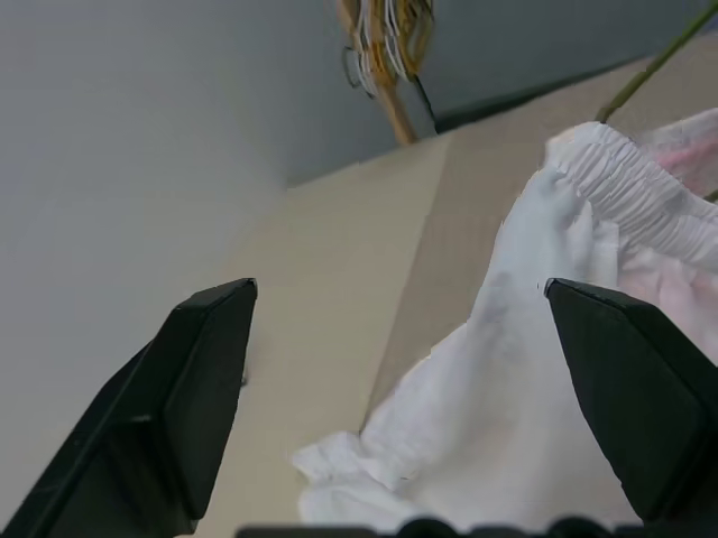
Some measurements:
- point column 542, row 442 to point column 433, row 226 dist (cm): 33
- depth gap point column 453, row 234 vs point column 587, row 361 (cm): 39
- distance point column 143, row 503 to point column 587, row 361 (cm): 8
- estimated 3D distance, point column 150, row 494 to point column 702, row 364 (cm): 8
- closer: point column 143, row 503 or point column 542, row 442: point column 143, row 503
